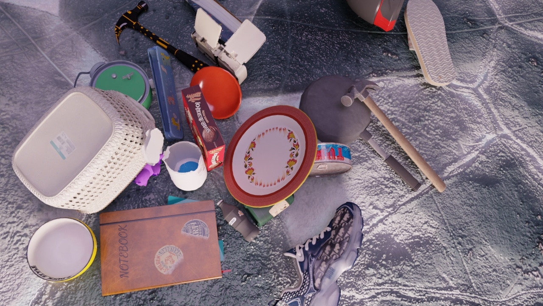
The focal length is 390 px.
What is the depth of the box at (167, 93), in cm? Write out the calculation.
Opposite edges: (156, 46), (176, 140)
Actual span ≈ 21.0 cm
Span in the image = √((176 − 156)² + (140 − 46)²) = 96 px
Depth = focal length × actual span ÷ span in the image = 390 × 21.0 ÷ 96 = 85.3 cm
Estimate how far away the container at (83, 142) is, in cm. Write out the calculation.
Opposite edges: (131, 97), (43, 203)
Actual span ≈ 26.0 cm
Span in the image = √((131 − 43)² + (203 − 97)²) = 138 px
Depth = focal length × actual span ÷ span in the image = 390 × 26.0 ÷ 138 = 73.5 cm
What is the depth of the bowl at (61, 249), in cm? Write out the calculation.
Opposite edges: (27, 249), (97, 249)
Actual span ≈ 13.4 cm
Span in the image = 97 − 27 = 70 px
Depth = focal length × actual span ÷ span in the image = 390 × 13.4 ÷ 70 = 74.7 cm
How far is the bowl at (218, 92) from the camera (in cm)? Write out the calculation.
Opposite edges: (202, 67), (235, 112)
Actual span ≈ 12.5 cm
Span in the image = √((235 − 202)² + (112 − 67)²) = 56 px
Depth = focal length × actual span ÷ span in the image = 390 × 12.5 ÷ 56 = 87.1 cm
